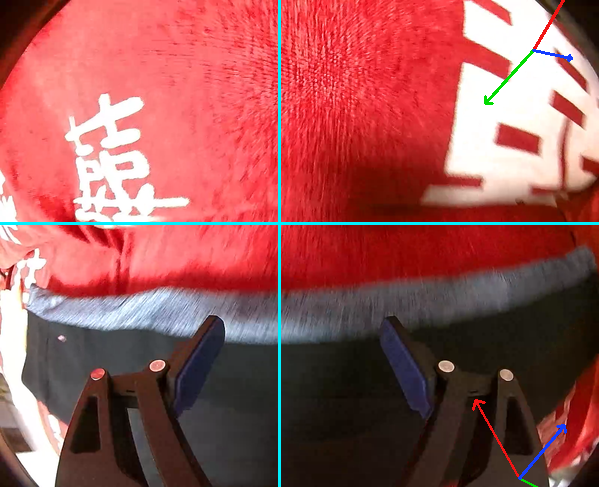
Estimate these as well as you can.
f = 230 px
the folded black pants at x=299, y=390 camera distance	134 millimeters
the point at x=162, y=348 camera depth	159 millimeters
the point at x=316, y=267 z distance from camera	179 millimeters
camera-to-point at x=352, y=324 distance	155 millimeters
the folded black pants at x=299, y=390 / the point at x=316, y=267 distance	92 millimeters
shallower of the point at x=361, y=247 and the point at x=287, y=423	the point at x=287, y=423
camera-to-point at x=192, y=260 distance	199 millimeters
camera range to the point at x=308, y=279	175 millimeters
